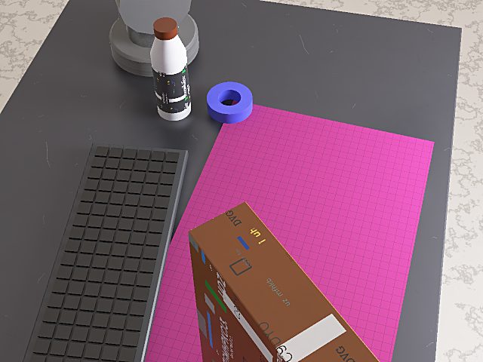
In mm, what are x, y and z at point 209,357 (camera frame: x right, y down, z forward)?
(-31, 172, 738)

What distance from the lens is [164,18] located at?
3.182 ft

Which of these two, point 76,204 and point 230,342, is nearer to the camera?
point 230,342

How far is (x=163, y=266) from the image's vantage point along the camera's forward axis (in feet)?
2.937

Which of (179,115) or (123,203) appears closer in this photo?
(123,203)

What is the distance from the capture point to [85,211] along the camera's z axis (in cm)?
94.1

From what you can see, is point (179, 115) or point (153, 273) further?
point (179, 115)

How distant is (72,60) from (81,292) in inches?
16.63

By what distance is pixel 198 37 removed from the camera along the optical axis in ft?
3.741

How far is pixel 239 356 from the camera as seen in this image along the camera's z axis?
24.93 inches

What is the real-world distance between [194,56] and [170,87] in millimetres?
140

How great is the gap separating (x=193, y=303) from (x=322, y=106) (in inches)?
14.26

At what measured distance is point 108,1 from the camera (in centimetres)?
123.6

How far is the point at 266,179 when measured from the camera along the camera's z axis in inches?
39.05

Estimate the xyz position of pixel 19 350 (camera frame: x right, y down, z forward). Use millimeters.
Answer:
(-247, 189, 843)

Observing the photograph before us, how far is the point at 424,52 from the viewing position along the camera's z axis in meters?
1.149

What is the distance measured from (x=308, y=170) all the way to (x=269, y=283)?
44.8 cm
